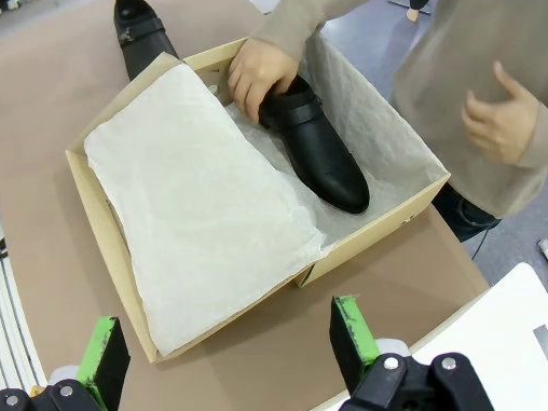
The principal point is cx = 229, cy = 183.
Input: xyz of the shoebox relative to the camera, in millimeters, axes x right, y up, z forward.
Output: (248, 12, 514)
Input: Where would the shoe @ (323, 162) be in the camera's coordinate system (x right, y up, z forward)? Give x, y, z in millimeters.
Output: (127, 30, 518)
